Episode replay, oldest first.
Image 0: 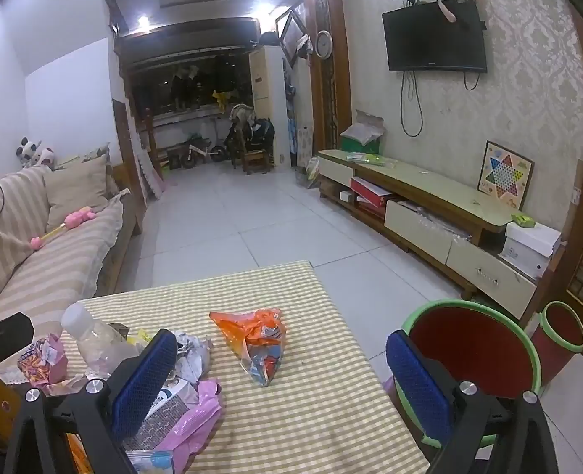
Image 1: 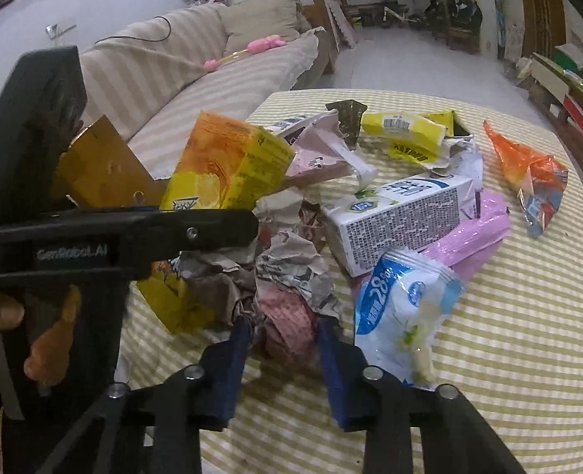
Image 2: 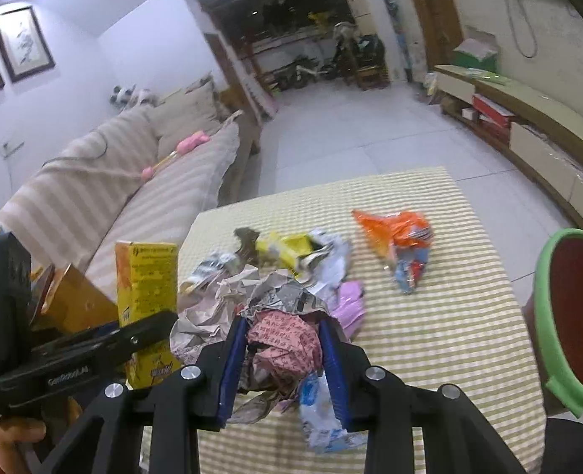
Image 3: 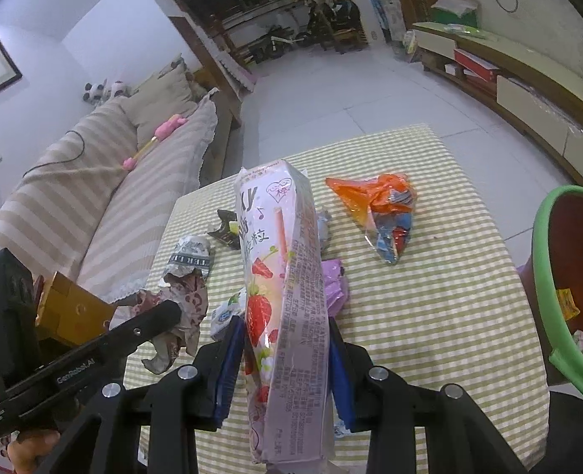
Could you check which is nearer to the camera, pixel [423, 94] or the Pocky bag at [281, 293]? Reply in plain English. Comparing pixel [423, 94] and the Pocky bag at [281, 293], the smaller distance from the camera belongs to the Pocky bag at [281, 293].
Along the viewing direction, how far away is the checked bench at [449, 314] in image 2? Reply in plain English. Looking through the camera, the checked bench at [449, 314] in image 2 is about 24.1 centimeters away.
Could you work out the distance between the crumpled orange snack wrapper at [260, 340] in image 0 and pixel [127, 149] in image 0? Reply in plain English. Measured point to point, the crumpled orange snack wrapper at [260, 340] in image 0 and pixel [127, 149] in image 0 are 231.0 centimeters apart.
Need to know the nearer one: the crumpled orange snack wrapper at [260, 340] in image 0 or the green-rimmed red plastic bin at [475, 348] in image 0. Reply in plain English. Checking the crumpled orange snack wrapper at [260, 340] in image 0 against the green-rimmed red plastic bin at [475, 348] in image 0, the one with less depth is the crumpled orange snack wrapper.
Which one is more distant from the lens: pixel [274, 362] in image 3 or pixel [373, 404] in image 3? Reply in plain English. Out of pixel [274, 362] in image 3 and pixel [373, 404] in image 3, the one further from the camera is pixel [274, 362] in image 3.
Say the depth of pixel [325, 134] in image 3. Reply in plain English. In camera coordinates, pixel [325, 134] in image 3 has a depth of 135.9 centimeters.
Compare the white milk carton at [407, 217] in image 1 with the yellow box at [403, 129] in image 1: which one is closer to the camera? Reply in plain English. Between the white milk carton at [407, 217] in image 1 and the yellow box at [403, 129] in image 1, the one that comes first in depth is the white milk carton.
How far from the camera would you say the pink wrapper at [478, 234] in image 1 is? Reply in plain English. The camera depth at the pink wrapper at [478, 234] in image 1 is 13.5 centimeters.
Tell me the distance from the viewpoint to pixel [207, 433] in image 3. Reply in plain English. Seen from the camera, pixel [207, 433] in image 3 lies at a depth of 21.7 centimeters.
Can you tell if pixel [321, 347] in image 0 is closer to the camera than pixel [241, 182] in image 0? yep
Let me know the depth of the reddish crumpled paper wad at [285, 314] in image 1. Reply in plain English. Relative to the camera, the reddish crumpled paper wad at [285, 314] in image 1 sits at a depth of 12.0 centimeters.
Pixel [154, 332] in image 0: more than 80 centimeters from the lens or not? nope
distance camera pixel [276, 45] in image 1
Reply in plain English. Pixel [276, 45] in image 1 lies at roughly 110.0 centimeters from the camera.
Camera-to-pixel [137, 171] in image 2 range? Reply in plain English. Looking through the camera, pixel [137, 171] in image 2 is about 124.7 centimeters away.
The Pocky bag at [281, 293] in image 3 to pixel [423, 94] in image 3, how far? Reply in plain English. Straight-line distance, the Pocky bag at [281, 293] in image 3 to pixel [423, 94] in image 3: 173.9 centimeters.
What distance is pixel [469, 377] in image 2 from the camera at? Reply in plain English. The distance from the camera to pixel [469, 377] in image 2 comes out to 18.3 centimeters.
